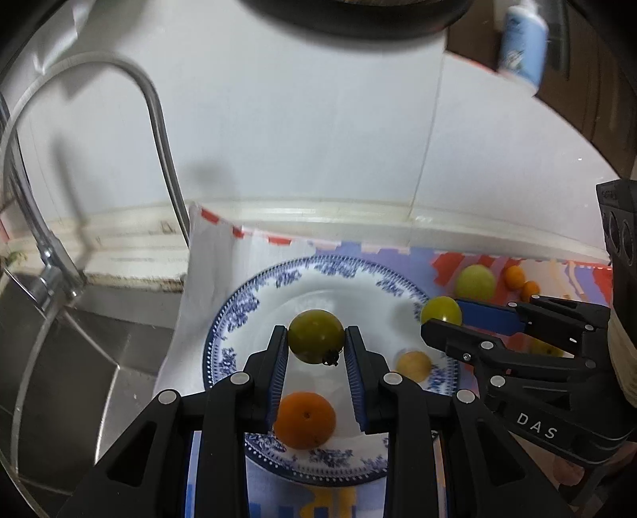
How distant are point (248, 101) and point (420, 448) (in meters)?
0.263

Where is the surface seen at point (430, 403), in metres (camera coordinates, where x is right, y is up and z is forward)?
(0.037, -0.043, 0.065)

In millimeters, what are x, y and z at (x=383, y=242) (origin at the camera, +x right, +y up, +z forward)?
(82, 34, 286)

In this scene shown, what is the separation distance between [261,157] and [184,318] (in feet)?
0.563

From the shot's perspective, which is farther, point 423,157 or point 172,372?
point 423,157

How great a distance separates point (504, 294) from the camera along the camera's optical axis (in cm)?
25.1

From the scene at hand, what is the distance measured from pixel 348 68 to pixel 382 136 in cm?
7.7

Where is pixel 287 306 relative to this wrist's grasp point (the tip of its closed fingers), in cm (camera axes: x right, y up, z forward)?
(-2.6, 0.1, 9.8)

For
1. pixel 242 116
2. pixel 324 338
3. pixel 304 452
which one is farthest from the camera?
pixel 242 116

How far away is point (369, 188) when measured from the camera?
253mm

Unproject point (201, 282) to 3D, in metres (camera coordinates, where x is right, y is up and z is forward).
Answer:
(-0.095, -0.010, 0.188)

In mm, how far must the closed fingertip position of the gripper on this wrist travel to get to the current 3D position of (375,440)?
98

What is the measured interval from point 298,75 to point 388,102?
8.7cm

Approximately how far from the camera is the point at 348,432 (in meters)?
0.149

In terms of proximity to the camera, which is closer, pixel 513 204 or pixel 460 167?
pixel 460 167

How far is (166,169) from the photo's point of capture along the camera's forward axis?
138mm

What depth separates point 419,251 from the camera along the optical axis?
0.285 m

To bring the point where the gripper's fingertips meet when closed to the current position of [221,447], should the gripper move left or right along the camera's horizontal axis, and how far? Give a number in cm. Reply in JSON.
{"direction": "left", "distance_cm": 2.3}

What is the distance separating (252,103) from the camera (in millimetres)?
186

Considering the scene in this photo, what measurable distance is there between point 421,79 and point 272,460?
334mm

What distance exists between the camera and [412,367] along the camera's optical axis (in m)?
0.169

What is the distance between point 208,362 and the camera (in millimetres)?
173

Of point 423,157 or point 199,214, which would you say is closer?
point 199,214

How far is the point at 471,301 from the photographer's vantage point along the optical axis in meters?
0.141

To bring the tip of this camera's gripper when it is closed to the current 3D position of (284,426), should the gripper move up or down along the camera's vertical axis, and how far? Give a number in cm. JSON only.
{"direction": "down", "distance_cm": 6.0}

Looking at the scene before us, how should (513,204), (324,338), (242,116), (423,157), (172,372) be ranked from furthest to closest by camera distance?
(513,204)
(423,157)
(242,116)
(172,372)
(324,338)

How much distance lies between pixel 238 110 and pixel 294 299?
19.4 cm
